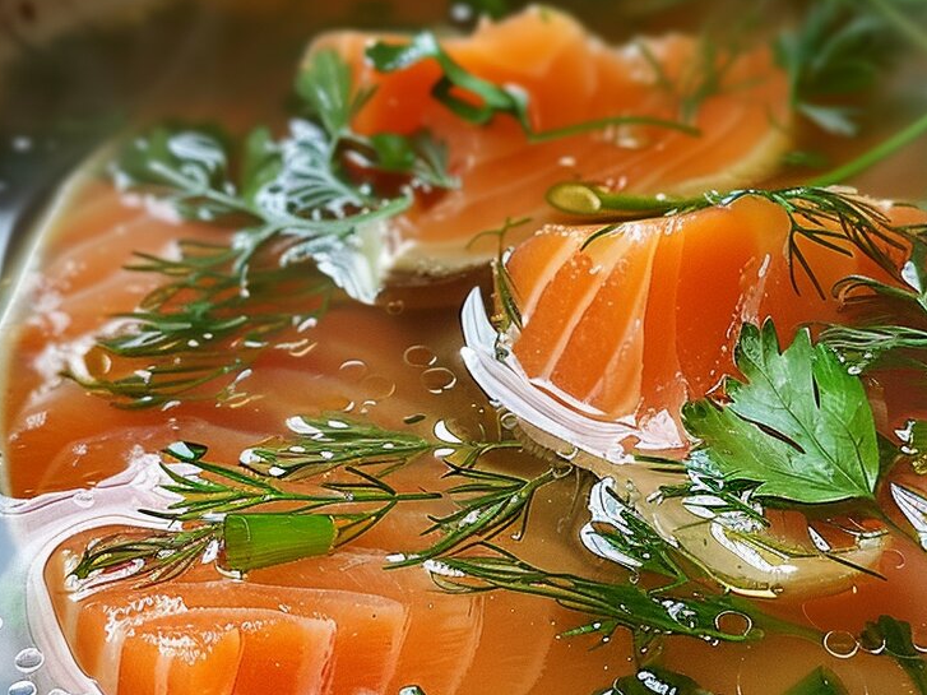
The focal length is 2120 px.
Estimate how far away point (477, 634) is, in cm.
20.7
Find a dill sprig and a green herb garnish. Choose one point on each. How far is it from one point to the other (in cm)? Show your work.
Dill sprig: pixel (245, 522), depth: about 21.0 cm
Green herb garnish: pixel (788, 424), depth: about 21.2 cm
Difference across the image: about 5.5 cm
Depth difference = 21.2 - 21.0 = 0.2 cm
Total distance = sqrt(difference across the image^2 + depth difference^2) = sqrt(5.5^2 + 0.2^2) = 5.5 cm
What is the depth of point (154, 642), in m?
0.20
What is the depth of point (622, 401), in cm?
22.8
